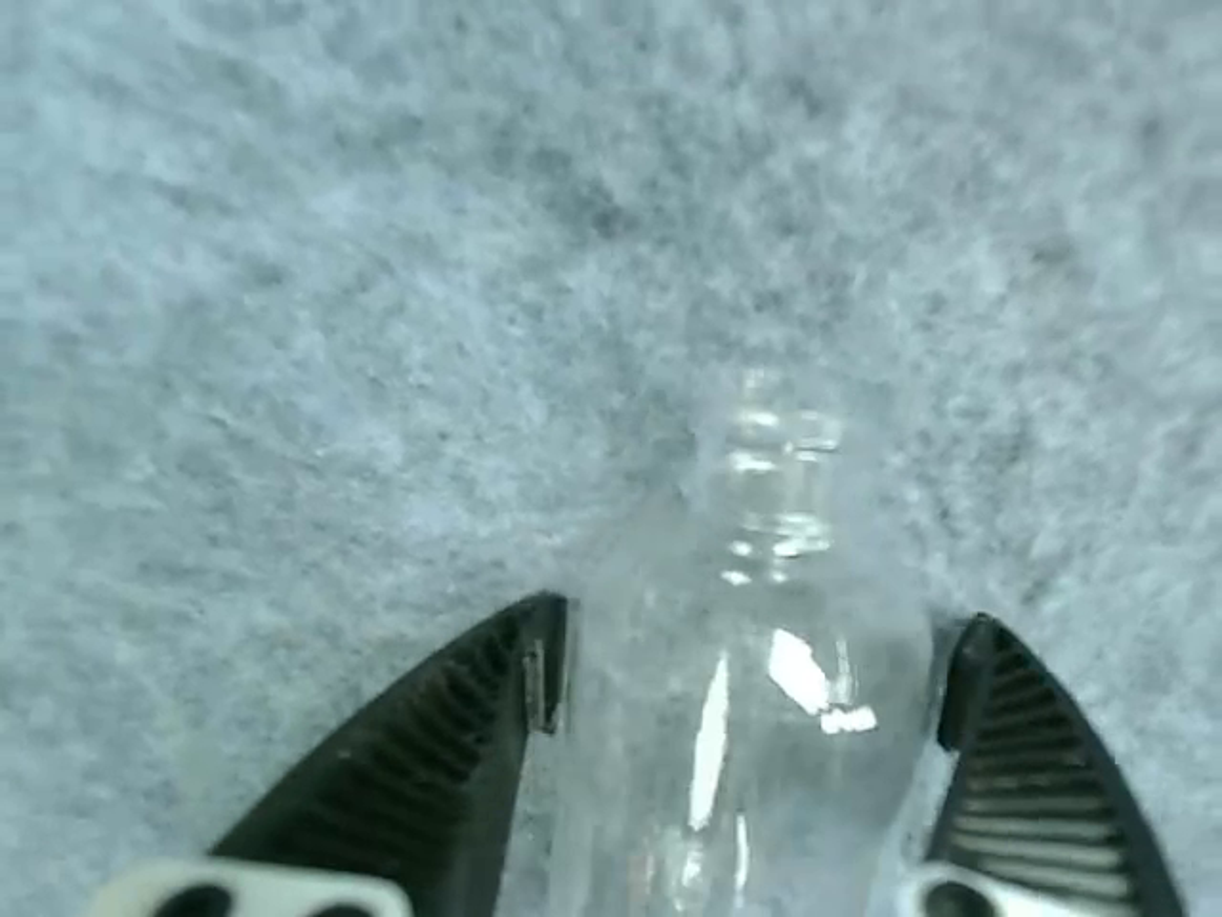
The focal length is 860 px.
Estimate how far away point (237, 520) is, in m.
0.114
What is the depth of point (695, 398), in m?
0.110
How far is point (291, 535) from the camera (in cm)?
11.5
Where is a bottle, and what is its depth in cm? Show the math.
Pixel: (753, 640)
Opposite edges: (572, 636), (930, 663)
Size in pixels = sqrt((930 - 572)**2 + (663 - 636)**2) = 359 px
Real size ~ 4.8 cm
Distance from the camera = focal length * real size / size in pixels = 860 * 4.8 / 359 = 11.5 cm
